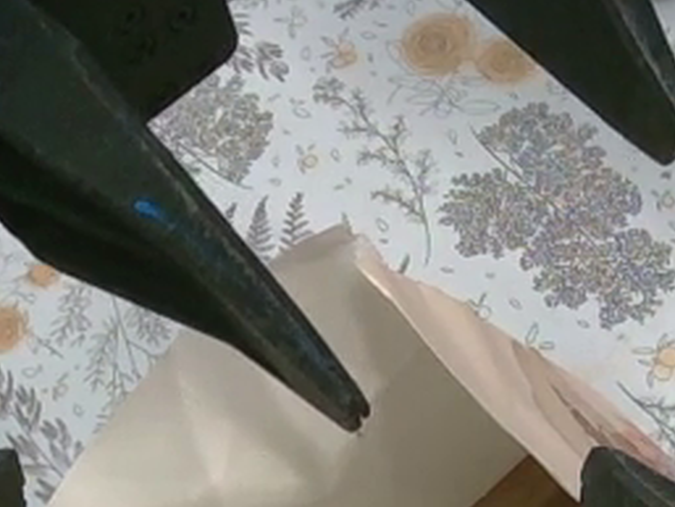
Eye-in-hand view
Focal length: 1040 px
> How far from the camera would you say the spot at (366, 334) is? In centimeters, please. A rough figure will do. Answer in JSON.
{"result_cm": 25}
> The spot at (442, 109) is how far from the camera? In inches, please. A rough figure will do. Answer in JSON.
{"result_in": 22}
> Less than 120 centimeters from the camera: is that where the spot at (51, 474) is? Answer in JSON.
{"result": true}
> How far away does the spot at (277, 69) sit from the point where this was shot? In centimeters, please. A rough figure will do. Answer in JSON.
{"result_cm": 59}
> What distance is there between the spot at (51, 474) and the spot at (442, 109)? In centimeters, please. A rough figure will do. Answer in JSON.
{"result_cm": 28}
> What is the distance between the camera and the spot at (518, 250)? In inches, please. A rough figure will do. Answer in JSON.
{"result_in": 20}
